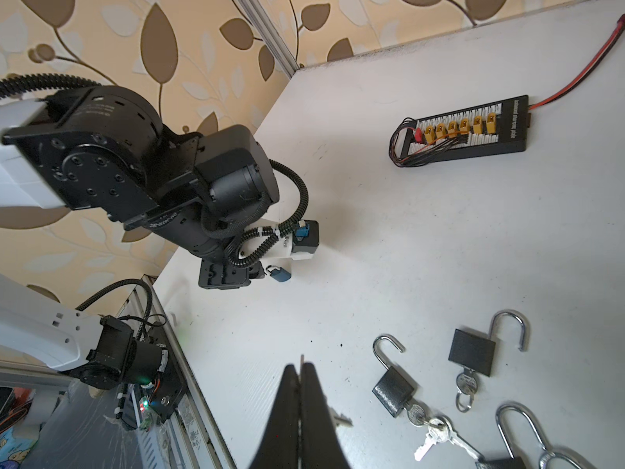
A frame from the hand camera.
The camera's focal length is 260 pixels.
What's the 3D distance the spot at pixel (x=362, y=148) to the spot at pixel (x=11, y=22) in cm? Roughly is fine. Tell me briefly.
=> approx 67 centimetres
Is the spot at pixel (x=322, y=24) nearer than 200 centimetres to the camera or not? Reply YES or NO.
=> YES.
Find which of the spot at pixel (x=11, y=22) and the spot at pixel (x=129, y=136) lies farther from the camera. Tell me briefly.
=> Farther: the spot at pixel (x=11, y=22)
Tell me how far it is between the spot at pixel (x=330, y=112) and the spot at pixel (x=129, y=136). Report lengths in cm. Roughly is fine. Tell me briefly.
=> Straight line: 46 centimetres.
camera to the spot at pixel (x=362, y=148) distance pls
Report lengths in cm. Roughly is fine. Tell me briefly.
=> Around 46 centimetres.
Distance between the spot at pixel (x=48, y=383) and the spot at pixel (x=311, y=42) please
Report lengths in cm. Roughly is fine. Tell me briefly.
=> Looks like 105 centimetres.
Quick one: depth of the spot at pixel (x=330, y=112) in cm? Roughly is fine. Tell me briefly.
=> Close to 57 centimetres.
